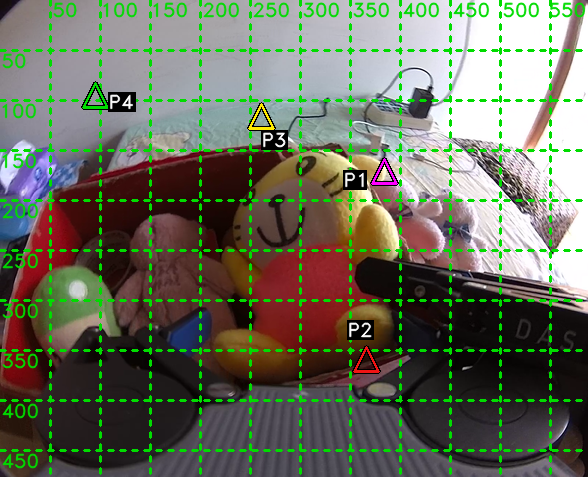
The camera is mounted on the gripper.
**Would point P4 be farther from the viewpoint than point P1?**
Yes

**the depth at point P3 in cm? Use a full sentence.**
Seen from the camera, point P3 lies at a depth of 54.5cm.

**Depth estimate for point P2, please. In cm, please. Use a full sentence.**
The depth of point P2 is 13.8cm.

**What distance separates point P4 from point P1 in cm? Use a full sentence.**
The Euclidean distance from point P4 to point P1 measures 63.5cm.

